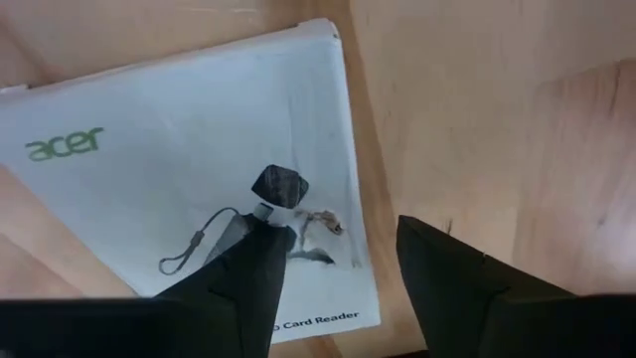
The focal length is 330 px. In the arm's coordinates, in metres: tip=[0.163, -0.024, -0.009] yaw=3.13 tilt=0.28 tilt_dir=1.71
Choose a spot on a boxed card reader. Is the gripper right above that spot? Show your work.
Boxed card reader: at (190, 170)
Spot straight below the gripper: (347, 232)
Error right in the picture ≈ -0.043 m
Error up in the picture ≈ 0.032 m
Picture right, in the arm's axes = (cos(yaw), sin(yaw)) = (cos(3.13), sin(3.13)) = (-1.000, 0.012)
Picture up, in the arm's axes = (-sin(yaw), cos(yaw)) = (-0.012, -1.000)
Move = error right × picture right + error up × picture up = -0.043 × (-1.000, 0.012) + 0.032 × (-0.012, -1.000) = (0.043, -0.033) m
Target = tip + move = (0.163, -0.024) + (0.043, -0.033) = (0.206, -0.057) m
Distance to move = √(0.043² + (-0.033)²) = 0.054 m
Lined up (within 0.02 m)? 0.054 ≥ 0.02, so no
